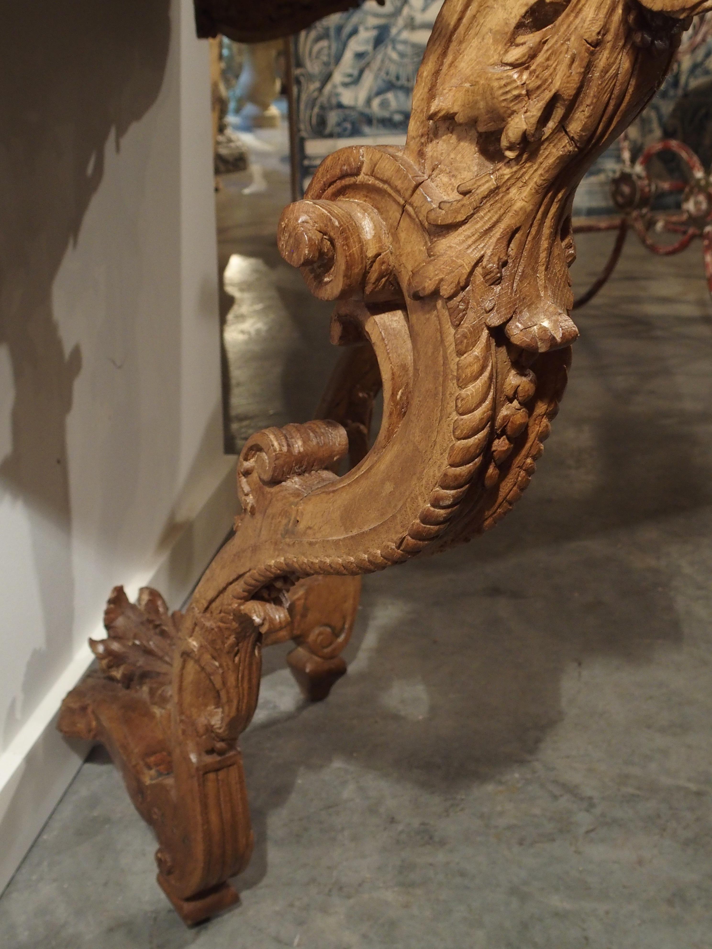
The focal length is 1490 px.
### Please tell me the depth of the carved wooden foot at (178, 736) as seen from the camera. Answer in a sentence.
The carved wooden foot at (178, 736) is at a depth of 106.6 cm.

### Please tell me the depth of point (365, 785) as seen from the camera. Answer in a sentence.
Point (365, 785) is at a depth of 124.2 cm.

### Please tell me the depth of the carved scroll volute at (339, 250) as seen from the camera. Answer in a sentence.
The carved scroll volute at (339, 250) is at a depth of 86.8 cm.

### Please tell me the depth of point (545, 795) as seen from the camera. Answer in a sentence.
Point (545, 795) is at a depth of 122.5 cm.

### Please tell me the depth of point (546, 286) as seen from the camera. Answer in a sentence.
Point (546, 286) is at a depth of 85.1 cm.

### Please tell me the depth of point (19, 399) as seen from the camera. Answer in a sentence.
Point (19, 399) is at a depth of 117.3 cm.

